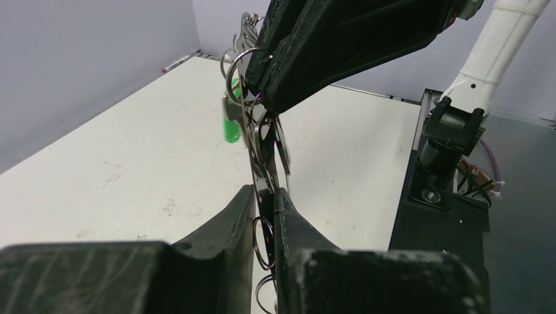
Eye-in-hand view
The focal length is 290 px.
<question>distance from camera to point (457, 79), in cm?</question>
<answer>Somewhere near 43.0cm.</answer>
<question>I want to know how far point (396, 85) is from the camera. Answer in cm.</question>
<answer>The camera is 79.2cm from point (396, 85).</answer>
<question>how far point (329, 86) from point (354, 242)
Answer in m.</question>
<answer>Approximately 0.478m.</answer>
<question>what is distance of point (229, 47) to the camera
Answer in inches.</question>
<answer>It's 37.7in away.</answer>
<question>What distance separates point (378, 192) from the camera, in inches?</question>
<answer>The depth is 20.2in.</answer>
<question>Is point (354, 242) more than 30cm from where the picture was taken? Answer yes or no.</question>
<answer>Yes.</answer>
